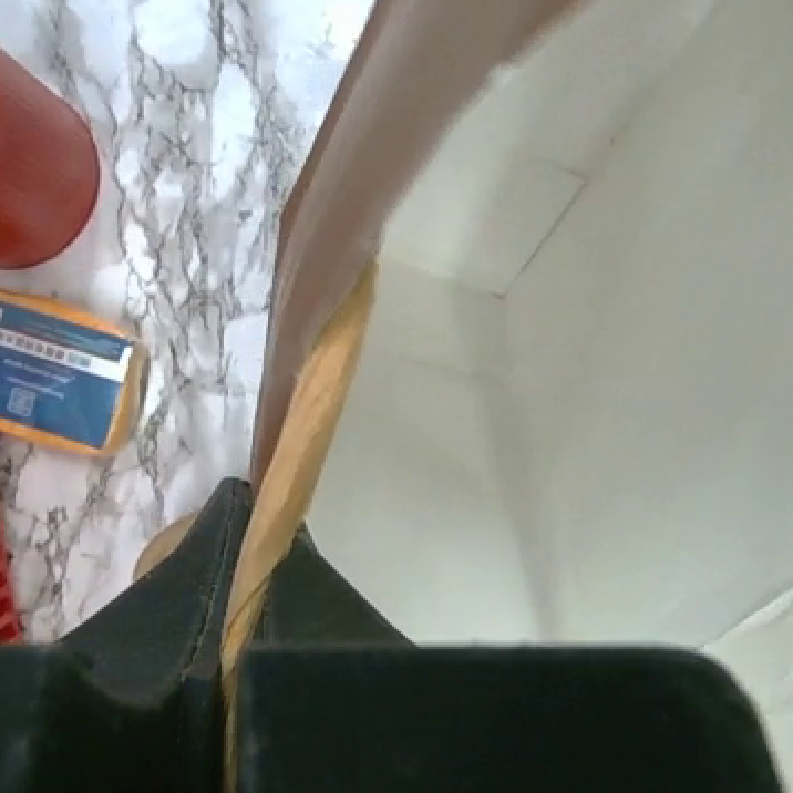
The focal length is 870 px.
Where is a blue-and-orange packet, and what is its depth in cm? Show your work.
Position in the image: (40, 368)
Endpoints: (22, 439), (63, 304)
Size in pixels = sqrt((63 - 22)^2 + (439 - 304)^2) = 141 px
True size: about 7.6 cm
Distance = focal length * true size / size in pixels = 870 * 7.6 / 141 = 46.9 cm
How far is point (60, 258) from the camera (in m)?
0.496
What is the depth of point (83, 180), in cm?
47.2
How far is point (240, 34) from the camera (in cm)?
48.4
